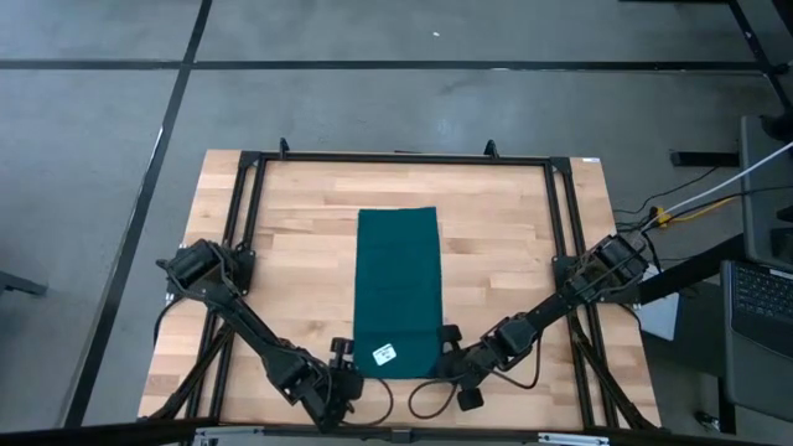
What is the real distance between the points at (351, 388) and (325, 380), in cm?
5.5
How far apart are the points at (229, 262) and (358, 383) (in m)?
0.399
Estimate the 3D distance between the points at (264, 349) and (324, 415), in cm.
16.0
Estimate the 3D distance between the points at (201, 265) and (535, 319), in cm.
60.5
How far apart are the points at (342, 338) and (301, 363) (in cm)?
16.7
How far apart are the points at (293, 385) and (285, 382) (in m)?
0.064
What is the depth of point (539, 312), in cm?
72.9
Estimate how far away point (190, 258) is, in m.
0.661
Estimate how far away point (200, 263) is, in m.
0.665
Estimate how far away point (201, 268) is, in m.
0.668
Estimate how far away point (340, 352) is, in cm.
86.4
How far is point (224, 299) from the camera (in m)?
0.643
